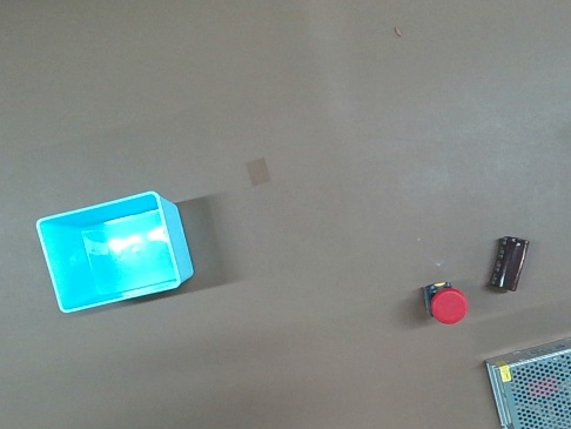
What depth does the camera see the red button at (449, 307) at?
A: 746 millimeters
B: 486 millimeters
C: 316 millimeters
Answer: B
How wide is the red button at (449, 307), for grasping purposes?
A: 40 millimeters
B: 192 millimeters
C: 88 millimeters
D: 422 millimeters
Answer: A
